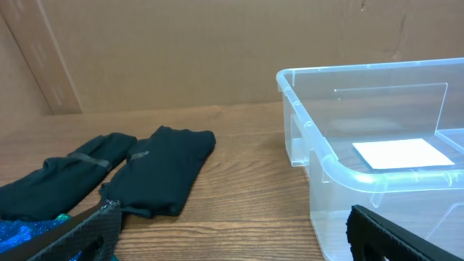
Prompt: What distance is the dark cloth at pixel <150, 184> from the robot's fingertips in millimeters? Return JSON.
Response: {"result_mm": 244}

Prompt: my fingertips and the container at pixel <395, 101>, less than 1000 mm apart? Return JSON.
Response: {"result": true}

